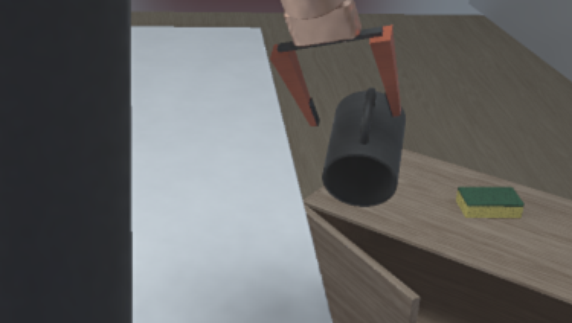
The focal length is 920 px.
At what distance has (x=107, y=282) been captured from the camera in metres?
0.447

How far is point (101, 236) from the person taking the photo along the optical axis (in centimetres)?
43.4

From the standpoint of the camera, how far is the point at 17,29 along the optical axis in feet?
1.225

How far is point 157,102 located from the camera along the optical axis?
173.6 cm

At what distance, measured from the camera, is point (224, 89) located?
5.964 feet

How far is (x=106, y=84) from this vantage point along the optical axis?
1.326 ft

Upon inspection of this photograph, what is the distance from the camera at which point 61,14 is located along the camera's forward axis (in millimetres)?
376

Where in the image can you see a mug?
[365, 140]

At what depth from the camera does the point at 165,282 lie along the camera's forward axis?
119.2 centimetres
